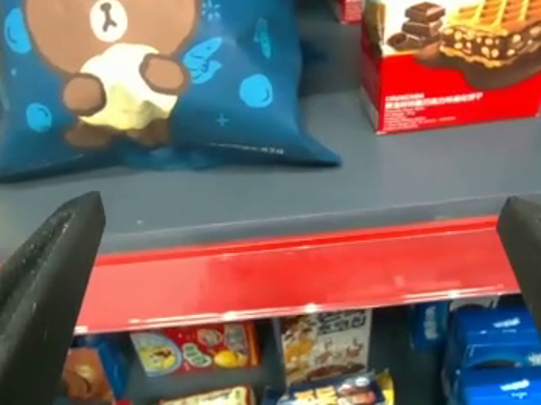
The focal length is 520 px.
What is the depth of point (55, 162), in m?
0.28
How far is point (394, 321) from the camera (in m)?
0.64
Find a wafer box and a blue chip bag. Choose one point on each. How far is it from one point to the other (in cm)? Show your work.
Wafer box: at (464, 11), depth ~ 26.0 cm
Blue chip bag: at (153, 53), depth ~ 23.8 cm
Offset across the image ~ 15.3 cm
Depth offset = 26.0 - 23.8 = 2.2 cm
Distance = sqrt(offset across the image**2 + depth offset**2) = sqrt(15.3**2 + 2.2**2) = 15.5 cm
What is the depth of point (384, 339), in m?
0.63
